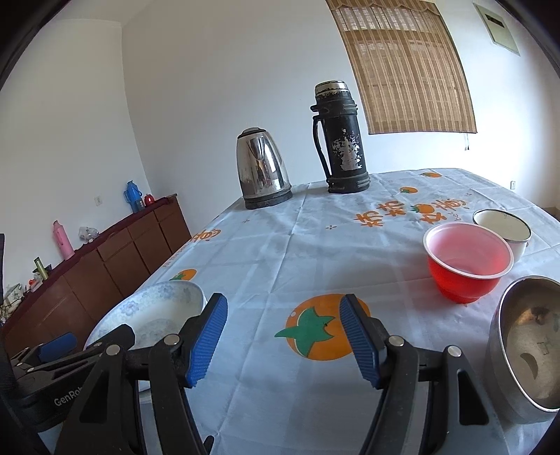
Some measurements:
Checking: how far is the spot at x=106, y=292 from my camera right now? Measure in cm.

Around 133.8 cm

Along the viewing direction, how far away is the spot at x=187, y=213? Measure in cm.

Around 241.7 cm

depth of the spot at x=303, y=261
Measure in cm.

Around 32.4 cm

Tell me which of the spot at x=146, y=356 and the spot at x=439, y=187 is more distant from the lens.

The spot at x=439, y=187

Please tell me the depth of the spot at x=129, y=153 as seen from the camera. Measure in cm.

Around 200.8 cm

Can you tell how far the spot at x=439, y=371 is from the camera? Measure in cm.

Around 5.8 cm

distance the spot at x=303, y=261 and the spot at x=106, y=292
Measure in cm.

Around 188.1 cm

